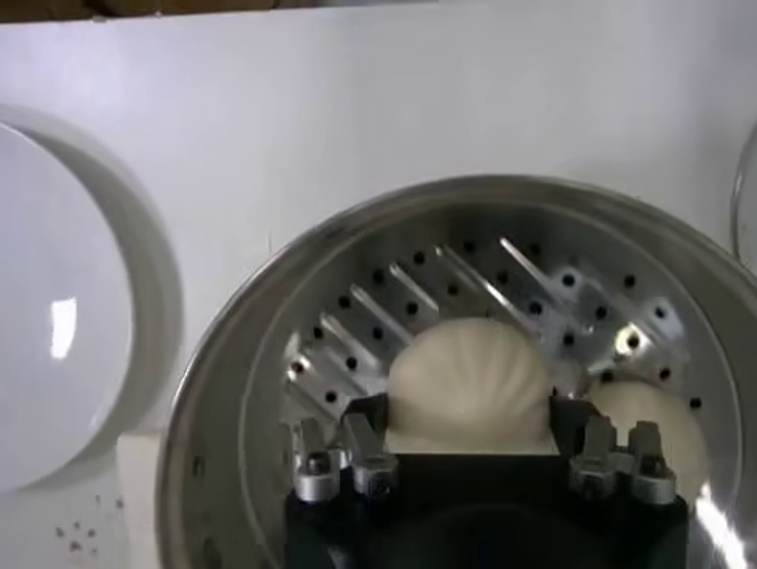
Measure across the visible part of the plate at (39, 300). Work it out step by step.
Physical span ≈ 28.4 cm
Edge pixels: (38, 144), (38, 480)
Span in pixels = 480 - 144 = 336 px
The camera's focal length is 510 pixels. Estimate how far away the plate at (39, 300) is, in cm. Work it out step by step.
Distance from the camera = focal length × physical span / span in pixels = 510 × 28.4 / 336 = 43.1 cm
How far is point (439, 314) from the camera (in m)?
0.28
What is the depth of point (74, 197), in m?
0.40
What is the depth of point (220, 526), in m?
0.26
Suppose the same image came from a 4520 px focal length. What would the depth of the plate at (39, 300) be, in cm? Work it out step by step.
Distance from the camera = focal length × physical span / span in pixels = 4520 × 28.4 / 336 = 382.0 cm
